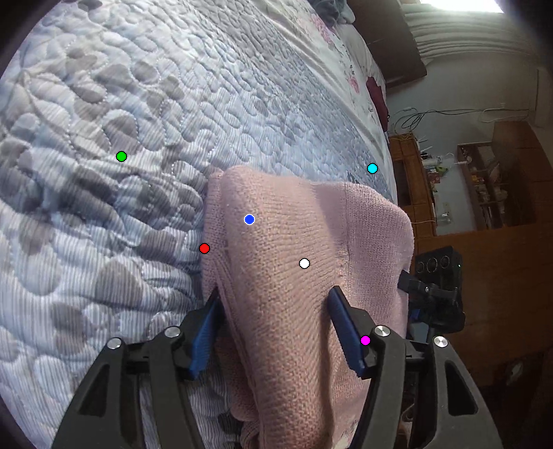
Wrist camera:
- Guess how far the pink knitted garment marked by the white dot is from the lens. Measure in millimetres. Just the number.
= 109
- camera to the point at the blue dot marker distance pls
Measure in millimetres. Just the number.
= 96
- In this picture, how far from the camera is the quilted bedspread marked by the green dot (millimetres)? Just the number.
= 73
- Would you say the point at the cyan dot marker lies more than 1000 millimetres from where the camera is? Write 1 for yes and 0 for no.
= 0
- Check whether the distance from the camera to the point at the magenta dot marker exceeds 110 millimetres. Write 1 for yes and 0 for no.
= 0
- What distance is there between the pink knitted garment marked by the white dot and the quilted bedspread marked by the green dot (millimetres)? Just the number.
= 106
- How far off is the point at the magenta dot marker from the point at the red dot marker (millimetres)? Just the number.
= 88
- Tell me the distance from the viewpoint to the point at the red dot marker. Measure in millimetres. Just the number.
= 106
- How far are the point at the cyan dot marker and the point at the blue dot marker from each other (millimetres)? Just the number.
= 509
